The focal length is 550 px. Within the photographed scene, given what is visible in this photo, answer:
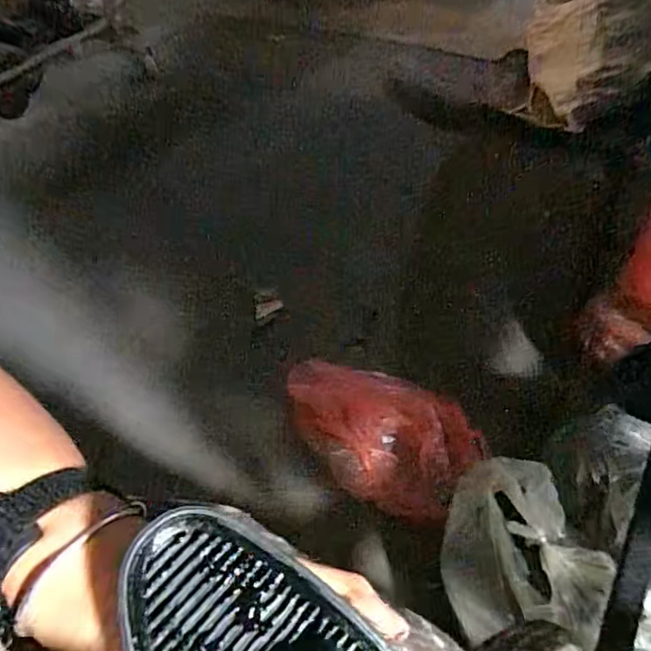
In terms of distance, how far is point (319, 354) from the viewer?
947mm

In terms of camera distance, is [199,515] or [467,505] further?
[467,505]

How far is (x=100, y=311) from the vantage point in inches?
36.08

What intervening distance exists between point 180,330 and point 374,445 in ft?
1.221

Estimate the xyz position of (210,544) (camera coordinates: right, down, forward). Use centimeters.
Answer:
(-4.8, 9.2, 23.2)

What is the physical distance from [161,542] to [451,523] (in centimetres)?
53.7

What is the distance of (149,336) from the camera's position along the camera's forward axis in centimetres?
92.4

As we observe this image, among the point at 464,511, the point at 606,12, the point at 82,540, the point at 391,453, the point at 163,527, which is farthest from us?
the point at 606,12

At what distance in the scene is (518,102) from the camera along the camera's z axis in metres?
1.447

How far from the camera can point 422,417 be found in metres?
0.853

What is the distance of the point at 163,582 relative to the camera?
0.224 m

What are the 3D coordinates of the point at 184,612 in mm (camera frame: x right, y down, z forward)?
(-56, 115, 222)

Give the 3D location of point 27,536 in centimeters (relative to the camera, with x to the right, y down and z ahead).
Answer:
(-13.8, 9.8, 26.0)

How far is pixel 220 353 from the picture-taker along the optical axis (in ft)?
3.035

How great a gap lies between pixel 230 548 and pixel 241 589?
1.7cm

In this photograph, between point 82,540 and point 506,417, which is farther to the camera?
point 506,417

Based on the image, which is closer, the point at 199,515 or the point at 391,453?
the point at 199,515

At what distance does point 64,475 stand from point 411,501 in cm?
64.7

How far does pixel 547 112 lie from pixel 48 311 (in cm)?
127.7

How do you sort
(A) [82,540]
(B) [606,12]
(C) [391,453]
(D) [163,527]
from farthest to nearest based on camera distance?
(B) [606,12], (C) [391,453], (A) [82,540], (D) [163,527]

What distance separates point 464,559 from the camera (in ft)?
2.126

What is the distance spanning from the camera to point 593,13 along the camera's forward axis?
1316 millimetres

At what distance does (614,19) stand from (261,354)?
1.224 metres
